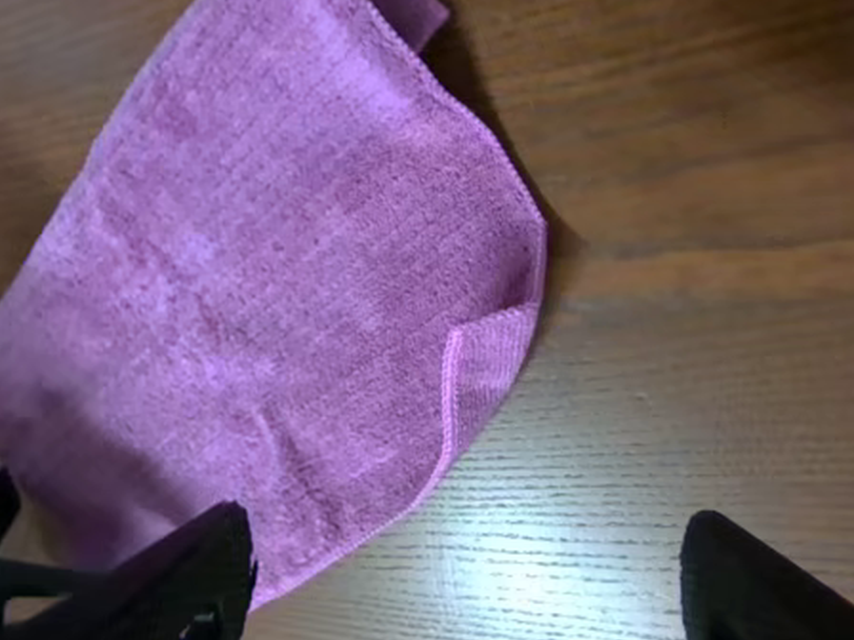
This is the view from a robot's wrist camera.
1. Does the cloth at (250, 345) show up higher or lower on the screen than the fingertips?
higher
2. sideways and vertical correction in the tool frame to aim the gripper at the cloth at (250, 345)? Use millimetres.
left by 93mm and down by 46mm
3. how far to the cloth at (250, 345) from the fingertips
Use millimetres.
198mm
